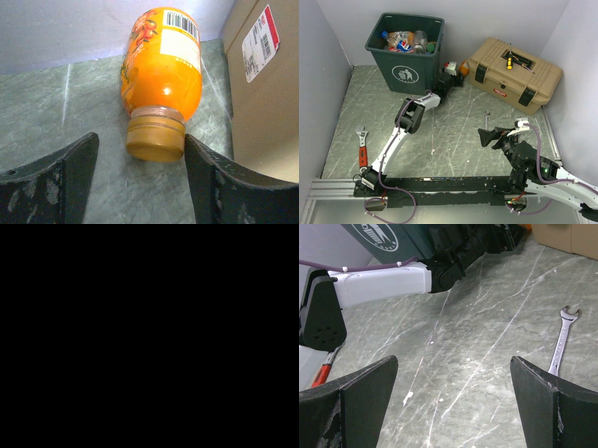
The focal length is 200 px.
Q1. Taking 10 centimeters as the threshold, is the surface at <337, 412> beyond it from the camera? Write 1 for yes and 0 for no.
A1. 0

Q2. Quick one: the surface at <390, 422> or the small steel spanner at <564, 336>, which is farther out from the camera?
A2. the surface at <390, 422>

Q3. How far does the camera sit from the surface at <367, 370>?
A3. 11.3 centimeters

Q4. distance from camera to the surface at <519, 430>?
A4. 30.2 centimeters

